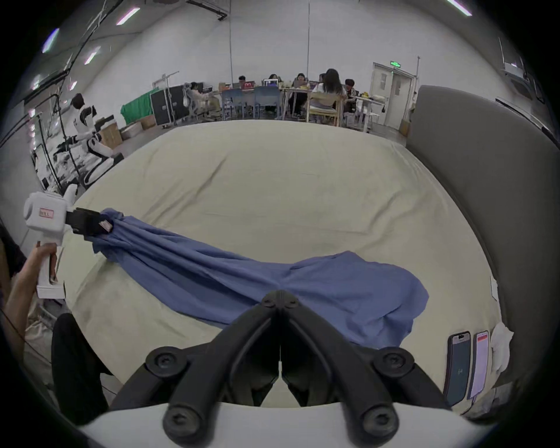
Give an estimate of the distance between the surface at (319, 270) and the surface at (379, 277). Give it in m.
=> 0.110
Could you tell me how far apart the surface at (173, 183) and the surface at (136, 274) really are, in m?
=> 0.340
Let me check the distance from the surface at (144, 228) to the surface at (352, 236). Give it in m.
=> 0.483
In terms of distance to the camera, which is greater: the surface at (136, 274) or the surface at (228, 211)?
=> surface at (228, 211)
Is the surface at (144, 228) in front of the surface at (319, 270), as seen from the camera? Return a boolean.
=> false
